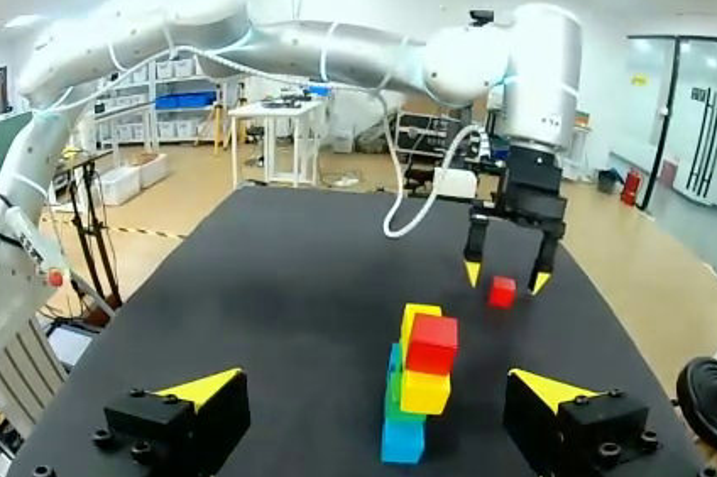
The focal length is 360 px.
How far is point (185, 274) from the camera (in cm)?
43.8
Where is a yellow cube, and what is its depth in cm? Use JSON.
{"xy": [425, 393], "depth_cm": 22.6}
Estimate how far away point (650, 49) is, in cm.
311.4
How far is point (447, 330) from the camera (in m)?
0.230
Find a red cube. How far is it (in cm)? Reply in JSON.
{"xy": [433, 339], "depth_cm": 22.1}
